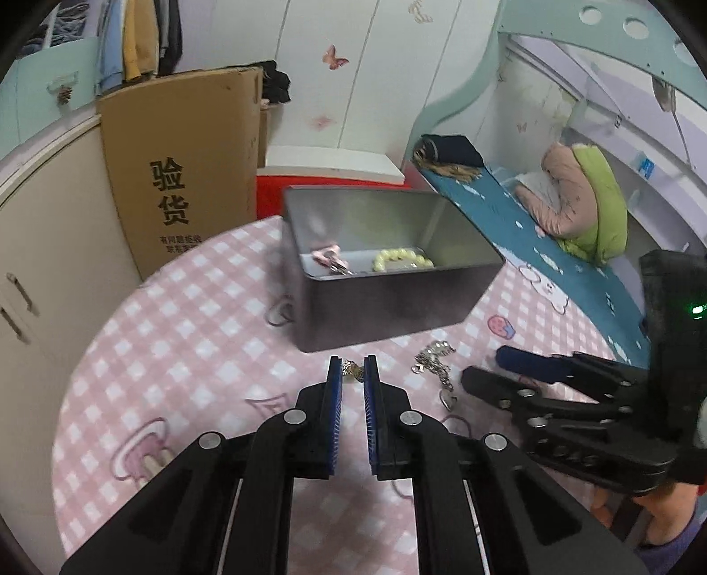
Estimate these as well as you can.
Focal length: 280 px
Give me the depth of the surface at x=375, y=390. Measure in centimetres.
9.4 cm
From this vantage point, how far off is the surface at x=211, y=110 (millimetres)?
505 mm
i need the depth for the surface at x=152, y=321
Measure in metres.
0.163 m
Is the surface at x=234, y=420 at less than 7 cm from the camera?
no
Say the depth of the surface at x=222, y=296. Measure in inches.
7.6 in
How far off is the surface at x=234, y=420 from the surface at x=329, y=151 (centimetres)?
141.3 cm
